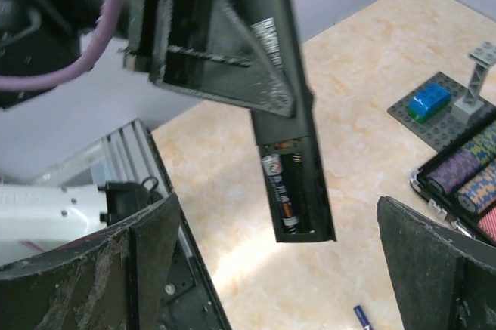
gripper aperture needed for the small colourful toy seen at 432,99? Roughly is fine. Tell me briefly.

Somewhere near 4 cm.

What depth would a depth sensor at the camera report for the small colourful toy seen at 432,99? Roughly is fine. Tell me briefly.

I'd say 52 cm.

